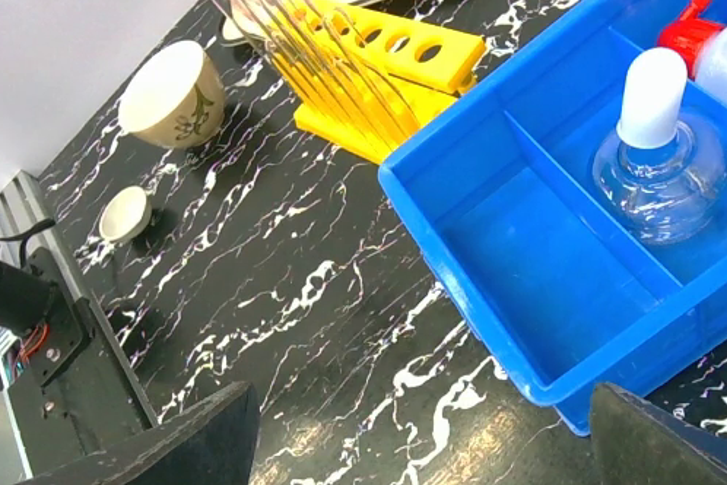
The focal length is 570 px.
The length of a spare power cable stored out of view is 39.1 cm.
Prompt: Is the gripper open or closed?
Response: The gripper is open.

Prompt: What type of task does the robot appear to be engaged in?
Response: Handling tabletop laboratory items

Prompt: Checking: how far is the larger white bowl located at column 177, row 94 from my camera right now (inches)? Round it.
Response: 22 inches.

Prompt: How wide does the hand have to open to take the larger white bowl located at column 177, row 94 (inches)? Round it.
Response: 4 inches.

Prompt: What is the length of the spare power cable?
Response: The spare power cable is 39.1 cm long.

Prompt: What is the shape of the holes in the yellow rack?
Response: Round

